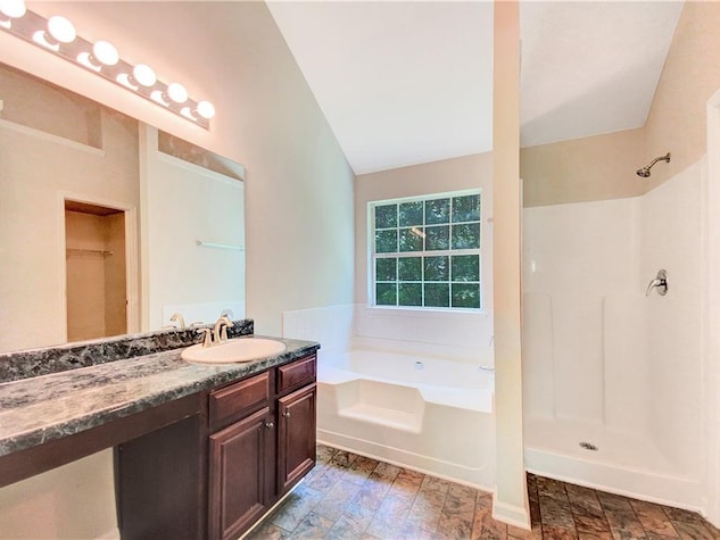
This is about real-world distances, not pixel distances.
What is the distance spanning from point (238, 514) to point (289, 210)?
6.62 ft

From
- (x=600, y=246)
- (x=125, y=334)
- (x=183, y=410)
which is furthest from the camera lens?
(x=600, y=246)

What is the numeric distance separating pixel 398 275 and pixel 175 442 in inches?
106

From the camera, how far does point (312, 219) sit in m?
2.91

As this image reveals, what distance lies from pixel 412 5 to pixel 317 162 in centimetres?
139

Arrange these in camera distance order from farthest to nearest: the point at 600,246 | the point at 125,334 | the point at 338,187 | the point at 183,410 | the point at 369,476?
the point at 338,187 → the point at 600,246 → the point at 369,476 → the point at 125,334 → the point at 183,410

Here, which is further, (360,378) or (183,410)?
(360,378)

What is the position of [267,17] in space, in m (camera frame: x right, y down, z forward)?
(-0.69, -1.90, 2.33)

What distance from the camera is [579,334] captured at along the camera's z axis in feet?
7.90

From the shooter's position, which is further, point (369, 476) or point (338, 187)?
point (338, 187)

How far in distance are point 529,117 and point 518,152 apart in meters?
1.06

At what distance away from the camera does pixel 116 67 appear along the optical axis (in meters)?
1.48

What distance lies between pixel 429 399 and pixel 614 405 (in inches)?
57.2

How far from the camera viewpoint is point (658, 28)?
179cm

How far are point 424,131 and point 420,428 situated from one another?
8.34 ft

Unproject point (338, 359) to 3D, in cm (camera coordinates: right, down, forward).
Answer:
(-22, 93, 322)

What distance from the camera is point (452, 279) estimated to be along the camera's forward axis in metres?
3.26

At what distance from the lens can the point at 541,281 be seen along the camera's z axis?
2505 millimetres

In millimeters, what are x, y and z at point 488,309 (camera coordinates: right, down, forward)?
(1242, 384, 2998)

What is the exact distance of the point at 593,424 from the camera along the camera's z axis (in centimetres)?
231

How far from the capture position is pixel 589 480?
184 centimetres

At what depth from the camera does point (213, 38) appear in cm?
195

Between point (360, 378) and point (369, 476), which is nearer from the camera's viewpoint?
point (369, 476)
